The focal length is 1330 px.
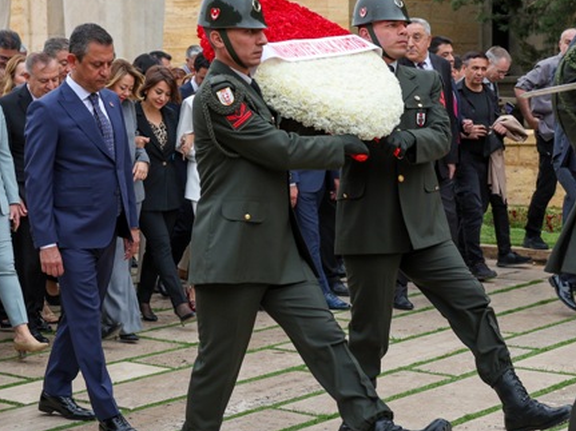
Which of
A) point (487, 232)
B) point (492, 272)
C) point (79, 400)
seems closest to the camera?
point (79, 400)

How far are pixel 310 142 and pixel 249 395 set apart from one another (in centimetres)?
232

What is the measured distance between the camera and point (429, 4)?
63.7 ft

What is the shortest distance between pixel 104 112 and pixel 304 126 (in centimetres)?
158

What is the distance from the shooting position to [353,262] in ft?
18.1

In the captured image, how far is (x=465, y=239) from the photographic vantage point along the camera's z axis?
10.4 meters

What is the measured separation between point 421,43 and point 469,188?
2330mm

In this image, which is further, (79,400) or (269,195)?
(79,400)

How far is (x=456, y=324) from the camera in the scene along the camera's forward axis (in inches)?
217

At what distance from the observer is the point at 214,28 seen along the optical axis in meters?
4.73

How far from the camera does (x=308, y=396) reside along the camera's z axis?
6.61 metres

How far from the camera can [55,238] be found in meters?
5.91

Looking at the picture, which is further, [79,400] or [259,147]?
[79,400]

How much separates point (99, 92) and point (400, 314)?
11.6 ft

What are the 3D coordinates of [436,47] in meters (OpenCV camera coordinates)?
(1.22, -1.39, 10.93)

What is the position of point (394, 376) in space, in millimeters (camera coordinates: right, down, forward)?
(564, 853, 7021)

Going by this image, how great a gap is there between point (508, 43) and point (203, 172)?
52.9 feet

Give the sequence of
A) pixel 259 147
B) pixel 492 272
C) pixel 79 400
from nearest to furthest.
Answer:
pixel 259 147 → pixel 79 400 → pixel 492 272

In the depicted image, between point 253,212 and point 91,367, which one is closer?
point 253,212

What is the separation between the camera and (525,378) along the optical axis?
703 centimetres

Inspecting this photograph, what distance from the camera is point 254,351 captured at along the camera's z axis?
25.6 ft

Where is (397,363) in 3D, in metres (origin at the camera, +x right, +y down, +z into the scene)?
(0.60, 0.82, 7.34)

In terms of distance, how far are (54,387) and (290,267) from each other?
1.89 meters
